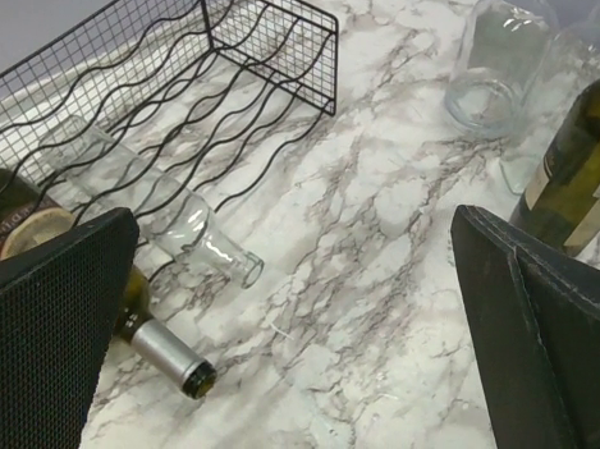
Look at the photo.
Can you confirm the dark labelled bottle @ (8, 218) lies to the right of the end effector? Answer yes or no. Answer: No.
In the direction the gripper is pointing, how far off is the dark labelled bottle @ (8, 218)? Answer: 18 cm.
